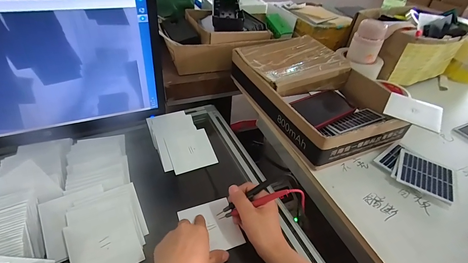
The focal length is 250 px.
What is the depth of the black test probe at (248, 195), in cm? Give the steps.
Edges: (218, 215), (278, 178)
Actual size ≈ 11.2 cm
Size in pixels = √((278 - 218)² + (215 - 178)²) = 70 px
Distance from the camera = focal length × actual size / size in pixels = 250 × 11.2 / 70 = 40.0 cm
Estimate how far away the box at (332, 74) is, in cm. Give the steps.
Edges: (233, 50), (410, 126)
Actual size ≈ 42.8 cm
Size in pixels = √((410 - 233)² + (126 - 50)²) = 193 px
Distance from the camera = focal length × actual size / size in pixels = 250 × 42.8 / 193 = 55.4 cm
